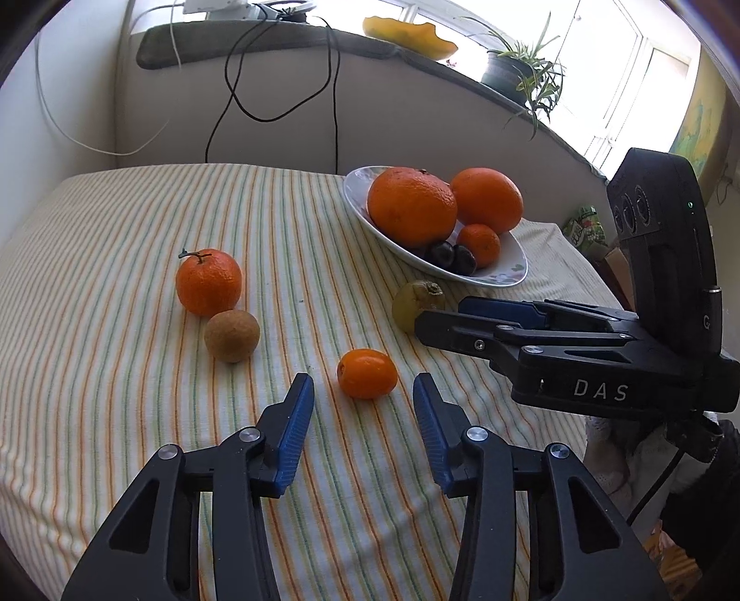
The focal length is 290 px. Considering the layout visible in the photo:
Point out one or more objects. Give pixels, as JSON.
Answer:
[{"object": "window", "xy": [638, 70]}]

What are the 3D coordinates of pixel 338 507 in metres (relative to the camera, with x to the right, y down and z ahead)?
(-0.011, 0.082, 0.095)

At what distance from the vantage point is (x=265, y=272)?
17.2 centimetres

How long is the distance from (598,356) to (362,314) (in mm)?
131

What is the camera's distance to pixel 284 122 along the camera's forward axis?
1.250ft

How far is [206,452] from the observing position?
0.071 meters

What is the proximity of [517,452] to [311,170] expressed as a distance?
1.681ft

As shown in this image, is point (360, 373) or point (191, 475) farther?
point (360, 373)

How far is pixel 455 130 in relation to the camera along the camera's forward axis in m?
0.457

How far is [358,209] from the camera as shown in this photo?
20.3 centimetres

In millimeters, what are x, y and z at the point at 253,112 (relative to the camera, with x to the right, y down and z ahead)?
(-177, -310, 349)

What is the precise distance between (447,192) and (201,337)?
0.192 meters

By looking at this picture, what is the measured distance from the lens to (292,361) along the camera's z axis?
137mm

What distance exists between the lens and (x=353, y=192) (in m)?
0.216

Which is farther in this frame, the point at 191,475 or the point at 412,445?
the point at 412,445

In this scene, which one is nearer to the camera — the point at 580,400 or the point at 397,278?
the point at 580,400

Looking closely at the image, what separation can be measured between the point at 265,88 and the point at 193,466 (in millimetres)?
475

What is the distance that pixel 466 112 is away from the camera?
42.7 cm
